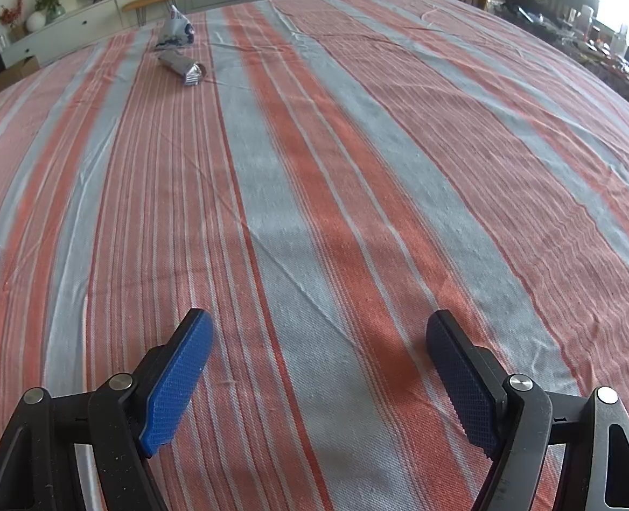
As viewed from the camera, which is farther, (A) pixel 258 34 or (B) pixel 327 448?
(A) pixel 258 34

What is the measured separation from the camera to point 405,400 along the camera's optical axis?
0.11m

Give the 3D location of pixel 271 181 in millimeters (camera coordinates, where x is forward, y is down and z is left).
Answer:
(169, -38, 22)

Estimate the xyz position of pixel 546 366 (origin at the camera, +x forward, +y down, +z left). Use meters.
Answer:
(0.107, 0.048, -0.095)

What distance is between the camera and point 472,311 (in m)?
0.12

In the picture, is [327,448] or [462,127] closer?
[327,448]

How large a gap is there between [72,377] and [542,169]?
0.927 ft

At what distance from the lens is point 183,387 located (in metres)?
0.09

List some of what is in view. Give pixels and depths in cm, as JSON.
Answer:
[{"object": "long dark foil-wrapped roll", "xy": [183, 69], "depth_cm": 23.4}]

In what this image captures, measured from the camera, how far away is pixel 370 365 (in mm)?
115

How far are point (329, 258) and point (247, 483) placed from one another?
95mm

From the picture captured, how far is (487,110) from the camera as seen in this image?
214 millimetres

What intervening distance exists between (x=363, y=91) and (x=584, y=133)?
8.02 inches

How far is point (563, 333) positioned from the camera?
11.4cm

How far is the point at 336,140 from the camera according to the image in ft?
0.62

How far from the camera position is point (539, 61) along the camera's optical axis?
302mm

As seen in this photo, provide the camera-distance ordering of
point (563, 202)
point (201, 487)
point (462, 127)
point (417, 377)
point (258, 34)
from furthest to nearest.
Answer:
1. point (258, 34)
2. point (462, 127)
3. point (563, 202)
4. point (417, 377)
5. point (201, 487)

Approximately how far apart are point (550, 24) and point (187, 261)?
3.053 ft
